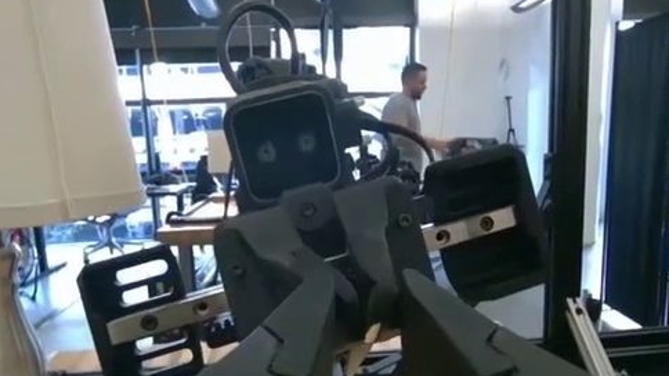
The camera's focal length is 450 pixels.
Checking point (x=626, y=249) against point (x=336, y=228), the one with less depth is point (x=336, y=228).
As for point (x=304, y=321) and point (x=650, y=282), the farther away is point (x=650, y=282).
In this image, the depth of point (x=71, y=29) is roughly thirteen inches.
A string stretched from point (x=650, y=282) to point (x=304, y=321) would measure one hundred sixteen inches.
